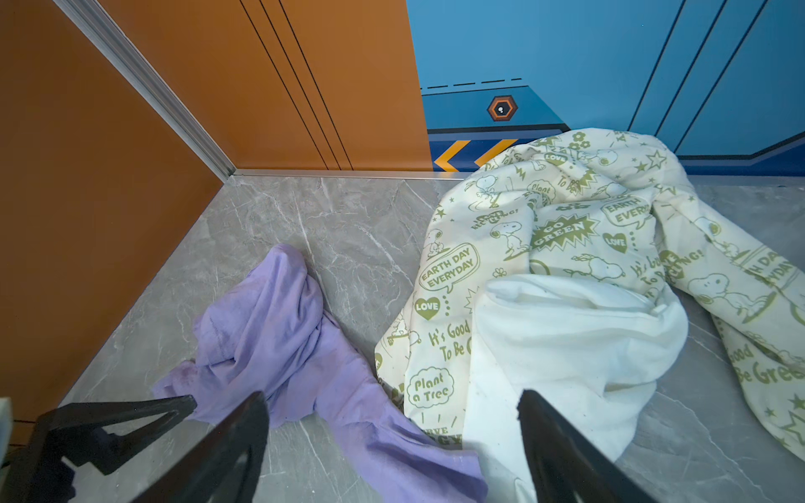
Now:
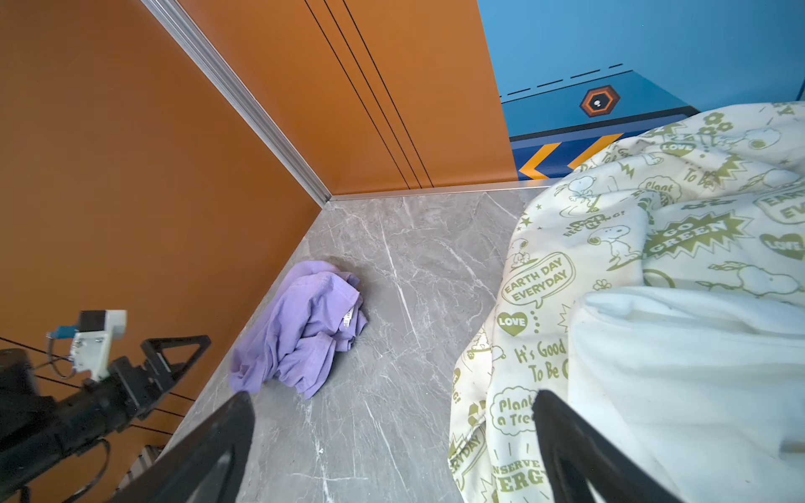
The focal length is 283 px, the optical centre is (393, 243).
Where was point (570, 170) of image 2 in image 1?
[477, 167]
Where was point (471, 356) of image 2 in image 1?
[390, 342]
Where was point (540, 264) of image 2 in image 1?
[452, 253]
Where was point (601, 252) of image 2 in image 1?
[500, 245]
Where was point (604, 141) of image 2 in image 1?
[504, 144]
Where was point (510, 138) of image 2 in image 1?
[427, 130]
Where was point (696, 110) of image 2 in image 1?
[568, 127]
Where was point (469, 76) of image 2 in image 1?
[392, 63]
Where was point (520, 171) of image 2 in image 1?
[435, 163]
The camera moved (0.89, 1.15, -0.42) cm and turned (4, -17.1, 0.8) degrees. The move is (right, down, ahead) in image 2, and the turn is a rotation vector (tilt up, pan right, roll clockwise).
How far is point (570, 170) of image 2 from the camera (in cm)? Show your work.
Same point in image 1: (477, 167)
Lens distortion: small
Without the rotation = (477, 167) rotated by (-4, 17.1, -0.8) degrees = (577, 176)
Parallax in x = 577 - 570 = 7 px, too small to triangulate
Depth ≈ 51.6 cm
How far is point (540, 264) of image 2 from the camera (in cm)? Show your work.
Same point in image 1: (452, 253)
Lens distortion: small
Without the rotation = (452, 253) rotated by (-4, 17.1, -0.8) degrees = (550, 274)
Parallax in x = 550 - 540 = 10 px
Pixels from centre = 550 - 393 = 157 px
Depth = (focal length · move right - pixels from centre · move ahead) / parallax = (283 · 0.89 - 157 · (-0.42)) / 10 = (251.87 - (-65.94)) / 10 = 317.81 / 10 = 31.8 cm
